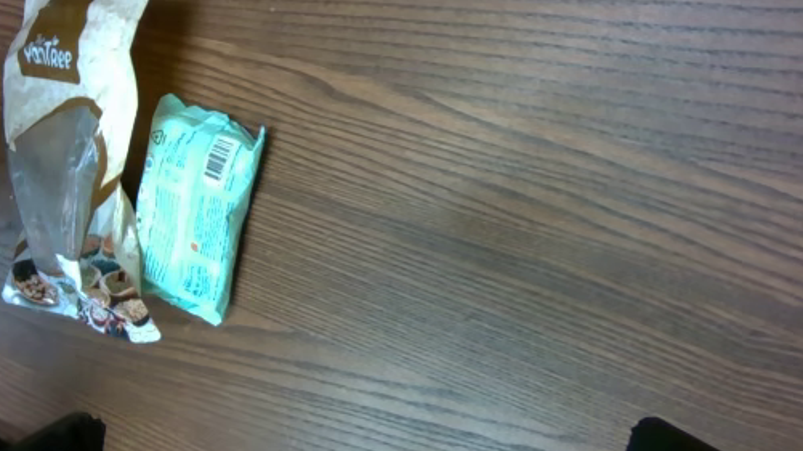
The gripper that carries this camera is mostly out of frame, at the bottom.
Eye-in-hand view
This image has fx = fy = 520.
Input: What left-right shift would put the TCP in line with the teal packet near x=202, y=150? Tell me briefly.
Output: About 10.6cm to the left.
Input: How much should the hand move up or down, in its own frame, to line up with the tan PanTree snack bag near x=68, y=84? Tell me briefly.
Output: Approximately 3.5cm up.
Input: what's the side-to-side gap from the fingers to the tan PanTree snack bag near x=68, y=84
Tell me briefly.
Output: About 18.2cm to the left, I think.
